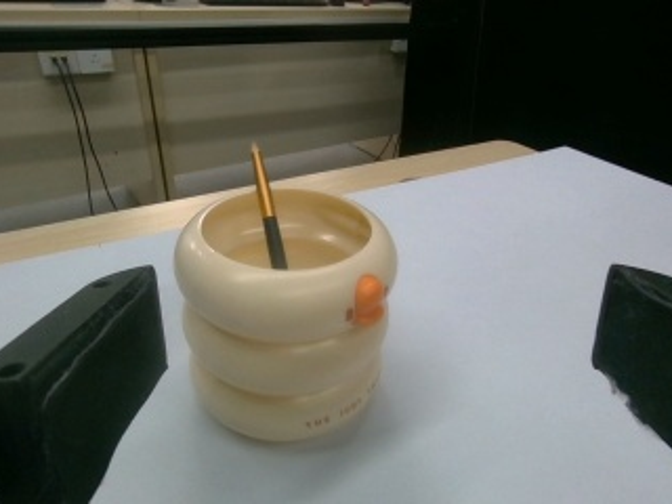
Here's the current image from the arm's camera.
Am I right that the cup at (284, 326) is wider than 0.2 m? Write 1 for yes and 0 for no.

0

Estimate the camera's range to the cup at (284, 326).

About 0.178 m

